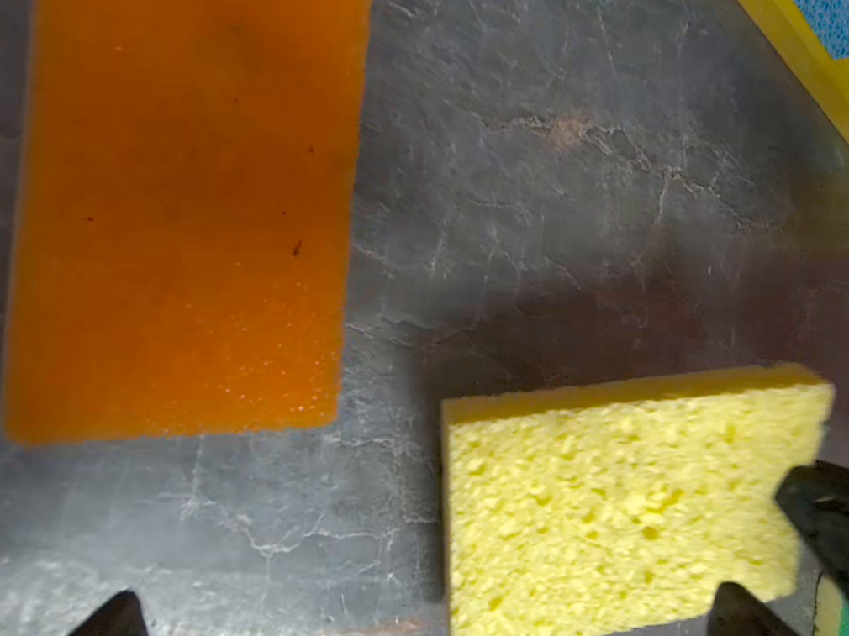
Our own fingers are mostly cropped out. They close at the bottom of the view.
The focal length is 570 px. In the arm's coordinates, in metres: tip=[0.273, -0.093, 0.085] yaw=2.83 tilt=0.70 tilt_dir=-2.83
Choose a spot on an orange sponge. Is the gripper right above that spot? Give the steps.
Orange sponge: pixel (186, 144)
Where the gripper would land: (277, 471)
Gap right in the image ≈ -0.025 m
Gap up in the image ≈ 0.077 m
Image right, in the arm's axes = (cos(yaw), sin(yaw)) = (cos(2.83), sin(2.83)) = (-0.952, 0.307)
Image up, in the arm's axes = (-sin(yaw), cos(yaw)) = (-0.307, -0.952)
Move = gap right × image right + gap up × image up = -0.025 × (-0.952, 0.307) + 0.077 × (-0.307, -0.952) = (0.000, -0.081) m
New position = tip + move = (0.273, -0.093) + (0.000, -0.081) = (0.273, -0.174) m
Length of the move = √(0.000² + (-0.081)²) = 0.081 m
Lined up (within 0.02 m)? 0.081 ≥ 0.02, so no
